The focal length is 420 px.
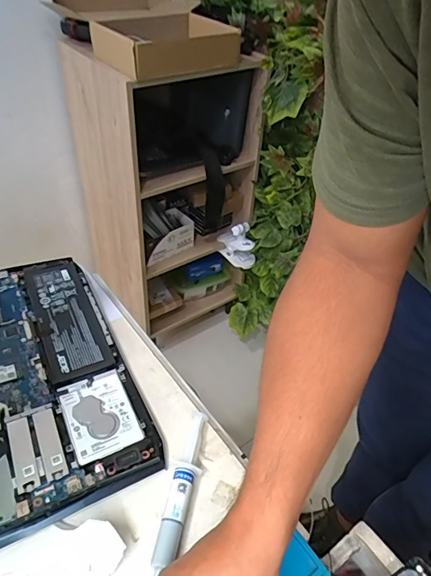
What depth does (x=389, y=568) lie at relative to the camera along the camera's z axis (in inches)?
16.14

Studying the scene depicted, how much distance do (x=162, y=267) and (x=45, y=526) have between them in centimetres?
93.0

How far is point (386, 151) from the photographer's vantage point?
265mm

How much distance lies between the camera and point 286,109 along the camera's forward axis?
989mm

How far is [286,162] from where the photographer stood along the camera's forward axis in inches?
44.91

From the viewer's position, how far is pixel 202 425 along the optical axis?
1.569ft

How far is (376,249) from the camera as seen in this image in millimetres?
334

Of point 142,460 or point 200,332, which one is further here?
point 200,332

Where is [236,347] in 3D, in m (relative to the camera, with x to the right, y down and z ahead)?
(0.083, 0.230, 1.644)

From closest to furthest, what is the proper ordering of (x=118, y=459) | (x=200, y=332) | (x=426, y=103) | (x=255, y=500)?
(x=426, y=103) → (x=255, y=500) → (x=118, y=459) → (x=200, y=332)

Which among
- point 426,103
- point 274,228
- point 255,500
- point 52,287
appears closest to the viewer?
point 426,103

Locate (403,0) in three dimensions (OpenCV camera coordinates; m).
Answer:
(0.091, -0.139, 0.205)

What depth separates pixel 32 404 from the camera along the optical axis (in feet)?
1.545

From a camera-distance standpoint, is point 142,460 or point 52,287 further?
point 52,287

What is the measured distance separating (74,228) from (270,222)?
81.0cm

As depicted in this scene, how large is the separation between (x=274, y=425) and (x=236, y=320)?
1132 millimetres

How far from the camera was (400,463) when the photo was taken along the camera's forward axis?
2.408ft

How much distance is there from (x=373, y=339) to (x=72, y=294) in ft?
1.373

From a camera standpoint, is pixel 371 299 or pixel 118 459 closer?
pixel 371 299

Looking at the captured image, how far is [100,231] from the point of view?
1363mm

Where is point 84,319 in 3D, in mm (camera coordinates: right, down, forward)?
(-175, 42, 566)

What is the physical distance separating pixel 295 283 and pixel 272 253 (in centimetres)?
90.8

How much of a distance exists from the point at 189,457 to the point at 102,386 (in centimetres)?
13.0
